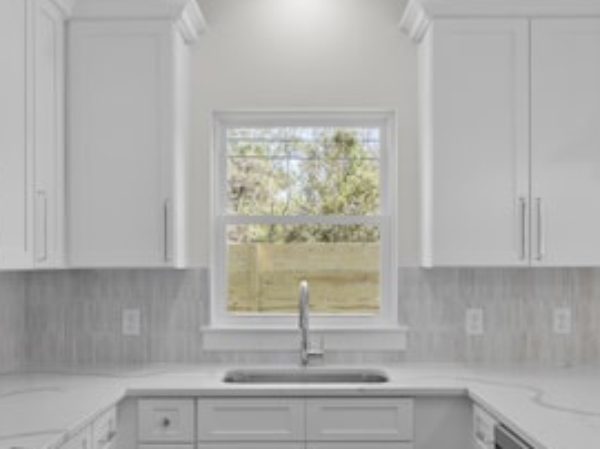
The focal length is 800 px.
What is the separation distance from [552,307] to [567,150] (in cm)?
73

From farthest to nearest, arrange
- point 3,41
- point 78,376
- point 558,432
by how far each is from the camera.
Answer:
1. point 78,376
2. point 3,41
3. point 558,432

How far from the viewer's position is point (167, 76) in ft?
11.0

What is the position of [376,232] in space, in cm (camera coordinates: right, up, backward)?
(36, -4, -373)

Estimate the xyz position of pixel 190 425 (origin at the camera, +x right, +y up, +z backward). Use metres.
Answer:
(-0.41, -0.75, -2.95)

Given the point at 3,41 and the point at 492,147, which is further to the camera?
the point at 492,147

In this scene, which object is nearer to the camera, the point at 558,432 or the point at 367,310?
the point at 558,432

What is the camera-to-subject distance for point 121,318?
361cm

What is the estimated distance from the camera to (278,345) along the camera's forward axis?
3597mm

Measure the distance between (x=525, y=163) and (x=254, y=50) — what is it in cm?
131

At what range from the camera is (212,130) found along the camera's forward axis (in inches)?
145

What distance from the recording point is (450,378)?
10.4 feet

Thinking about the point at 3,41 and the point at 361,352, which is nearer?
the point at 3,41

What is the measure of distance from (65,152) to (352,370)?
1.50 metres

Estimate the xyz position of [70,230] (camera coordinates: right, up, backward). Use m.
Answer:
(-0.95, -0.03, -3.32)

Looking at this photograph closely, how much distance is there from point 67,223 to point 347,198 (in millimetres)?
1257

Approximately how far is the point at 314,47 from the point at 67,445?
2.16 meters

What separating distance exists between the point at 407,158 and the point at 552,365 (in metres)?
1.12

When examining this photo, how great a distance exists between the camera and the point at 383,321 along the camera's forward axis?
144 inches

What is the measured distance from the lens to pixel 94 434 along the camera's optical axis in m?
2.56

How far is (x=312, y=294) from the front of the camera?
3.70 m

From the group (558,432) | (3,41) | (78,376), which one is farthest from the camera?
(78,376)

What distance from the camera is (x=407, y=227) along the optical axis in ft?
12.0
